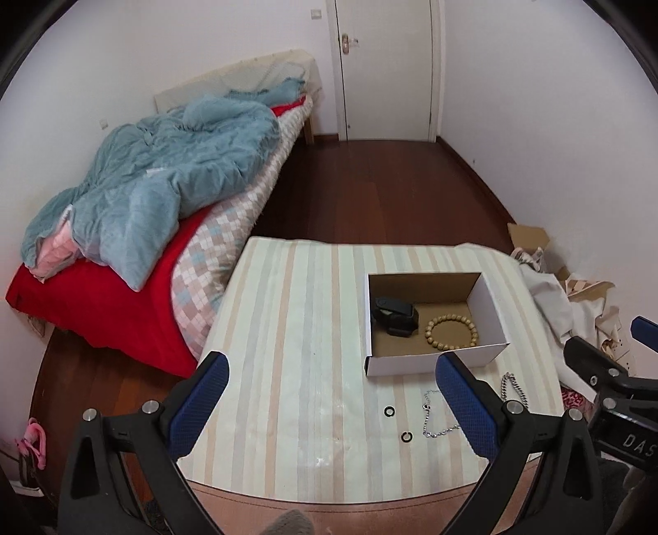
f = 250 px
1. Is the point at (271, 323) less than 950 millimeters from the camera?
a: No
b: Yes
b
2. Need to know if the point at (364, 94) is further from the camera than the point at (210, 427).
a: No
b: Yes
b
3. Give the depth of the point at (185, 416) relative to the camera.
a: 65 millimeters
b: 46 millimeters
a
4. How far into the scene is the point at (375, 70), counting from the camera?
a: 2730 millimeters
b: 1582 millimeters
c: 916 millimeters
d: 531 millimeters
b
5. What depth would a depth sensor at the camera report for the point at (437, 237)?
a: 572 millimeters
b: 1158 millimeters
b
6. Please report the distance between the lens and the point at (455, 177).
a: 1573 millimeters
b: 2981 millimeters
a
